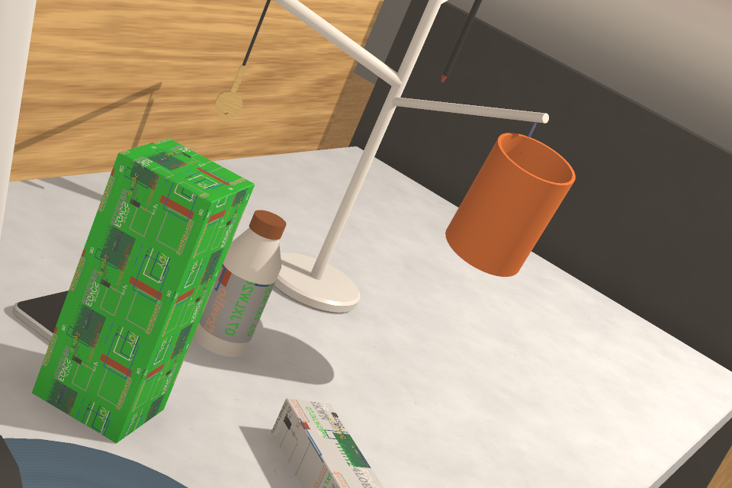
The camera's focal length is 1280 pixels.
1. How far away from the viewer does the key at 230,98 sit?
1.253 m.
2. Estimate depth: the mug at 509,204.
1.092 m.
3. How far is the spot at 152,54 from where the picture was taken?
1.475 m.
